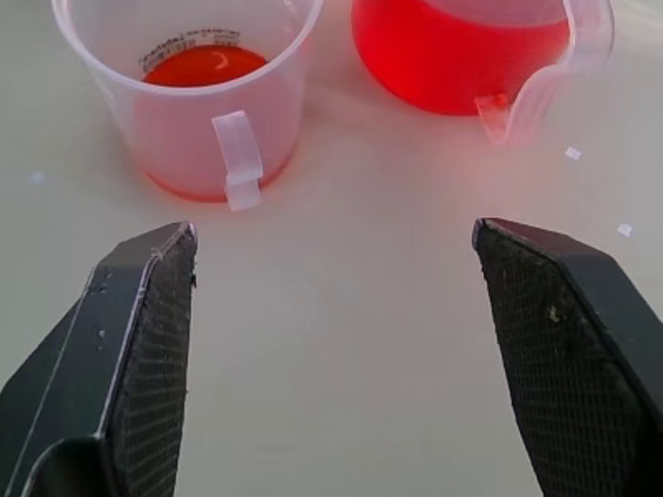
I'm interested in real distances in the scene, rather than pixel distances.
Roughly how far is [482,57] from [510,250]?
150 millimetres

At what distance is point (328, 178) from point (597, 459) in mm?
189

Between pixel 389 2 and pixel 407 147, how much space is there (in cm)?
5.8

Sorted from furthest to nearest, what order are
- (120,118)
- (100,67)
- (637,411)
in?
(120,118)
(100,67)
(637,411)

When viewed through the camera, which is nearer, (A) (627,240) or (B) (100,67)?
(B) (100,67)

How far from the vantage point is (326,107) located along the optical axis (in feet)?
0.858

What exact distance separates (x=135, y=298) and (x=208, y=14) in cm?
18.6

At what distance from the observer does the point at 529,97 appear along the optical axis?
224 mm

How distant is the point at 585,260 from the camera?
0.255ft

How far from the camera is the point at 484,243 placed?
4.07 inches

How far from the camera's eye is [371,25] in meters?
0.245

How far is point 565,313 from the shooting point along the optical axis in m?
0.074

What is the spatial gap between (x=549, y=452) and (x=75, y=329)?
5.6 centimetres

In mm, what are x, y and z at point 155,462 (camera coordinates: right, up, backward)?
(-19, -23, -71)

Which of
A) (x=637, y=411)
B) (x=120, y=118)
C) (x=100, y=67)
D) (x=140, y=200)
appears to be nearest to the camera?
(x=637, y=411)

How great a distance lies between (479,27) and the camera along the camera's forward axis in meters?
0.212

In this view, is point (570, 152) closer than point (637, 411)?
No

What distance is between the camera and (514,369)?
0.093 m

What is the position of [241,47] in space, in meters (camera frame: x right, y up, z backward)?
(-0.034, 0.077, -0.242)

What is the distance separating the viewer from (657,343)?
6.7 centimetres

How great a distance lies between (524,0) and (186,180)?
0.124 m

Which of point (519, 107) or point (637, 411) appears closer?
point (637, 411)

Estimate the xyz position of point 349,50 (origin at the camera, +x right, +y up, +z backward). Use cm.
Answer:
(0.8, 8.4, -27.2)
